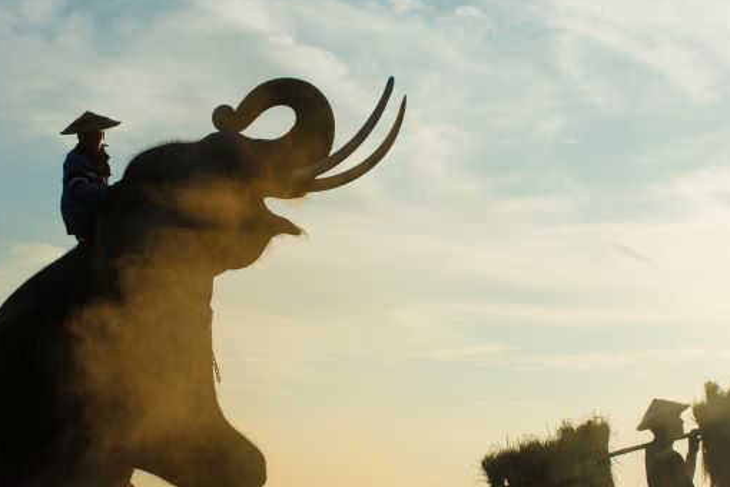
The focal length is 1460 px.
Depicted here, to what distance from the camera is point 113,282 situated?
8.50m

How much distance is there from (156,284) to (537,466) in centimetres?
593

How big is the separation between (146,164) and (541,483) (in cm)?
608

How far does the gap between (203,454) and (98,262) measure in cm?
128

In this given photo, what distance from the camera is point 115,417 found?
328 inches

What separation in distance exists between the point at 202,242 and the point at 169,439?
117cm

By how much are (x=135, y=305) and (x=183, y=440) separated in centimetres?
84

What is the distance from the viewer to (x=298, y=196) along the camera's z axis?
8944 mm

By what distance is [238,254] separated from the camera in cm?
889

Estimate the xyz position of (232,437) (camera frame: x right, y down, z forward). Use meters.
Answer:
(-0.79, 1.16, 8.75)

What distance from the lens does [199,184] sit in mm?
8717

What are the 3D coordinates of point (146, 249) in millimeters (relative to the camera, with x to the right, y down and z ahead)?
(-1270, 39, 8532)

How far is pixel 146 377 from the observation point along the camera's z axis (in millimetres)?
8437

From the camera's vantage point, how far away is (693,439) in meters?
13.1

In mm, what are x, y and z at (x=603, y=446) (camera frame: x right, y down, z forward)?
(2188, 1862, 13406)

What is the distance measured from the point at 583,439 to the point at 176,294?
5942 millimetres

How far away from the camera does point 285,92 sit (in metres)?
9.03

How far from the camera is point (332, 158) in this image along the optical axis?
8.88 metres
